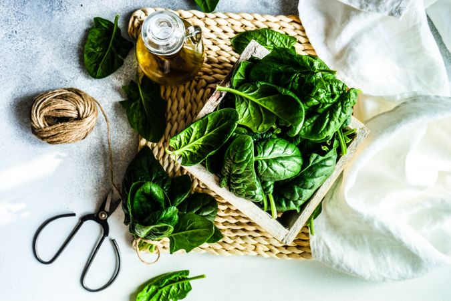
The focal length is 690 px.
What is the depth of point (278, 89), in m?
0.919
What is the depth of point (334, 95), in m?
0.924
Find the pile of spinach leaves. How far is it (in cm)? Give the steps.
Position in the image: (274, 127)
Edge pixels: (230, 189), (320, 61)
Span in the image = sqrt((320 - 230)^2 + (189 - 61)^2) = 156 px
True span: about 21.2 cm
Depth = focal length * true span / span in the image = 690 * 21.2 / 156 = 93.8 cm
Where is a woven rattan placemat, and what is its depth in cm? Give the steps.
Position in the image: (194, 102)
Edge pixels: (208, 14), (240, 253)
Span in the image = sqrt((240 - 208)^2 + (253 - 14)^2) = 241 px
True span: about 38.2 cm
Depth = focal length * true span / span in the image = 690 * 38.2 / 241 = 109.4 cm
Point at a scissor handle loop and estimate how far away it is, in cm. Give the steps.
Position in the image: (91, 260)
Edge pixels: (89, 291), (114, 239)
Span in the image = sqrt((114 - 89)^2 + (291 - 239)^2) = 58 px
True span: about 9.3 cm
Depth = focal length * true span / span in the image = 690 * 9.3 / 58 = 110.6 cm
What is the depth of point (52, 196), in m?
1.126
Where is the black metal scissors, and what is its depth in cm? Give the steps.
Position in the image: (105, 227)
Edge pixels: (43, 263), (119, 202)
Span in the image = sqrt((119 - 43)^2 + (263 - 202)^2) = 97 px
True span: about 15.6 cm
Depth = focal length * true span / span in the image = 690 * 15.6 / 97 = 111.0 cm
